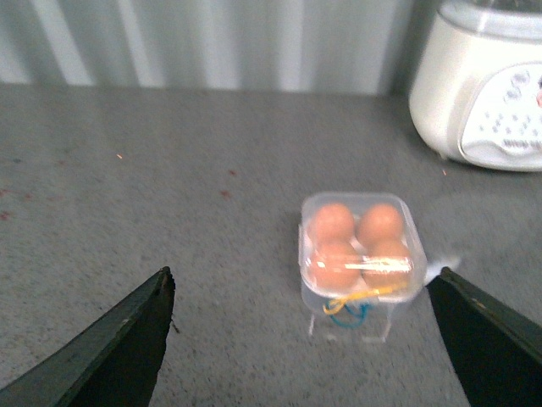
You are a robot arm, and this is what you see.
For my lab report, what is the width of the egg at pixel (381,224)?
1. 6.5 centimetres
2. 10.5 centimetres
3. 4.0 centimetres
3
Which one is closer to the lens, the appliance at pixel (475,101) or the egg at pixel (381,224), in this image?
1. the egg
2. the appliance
1
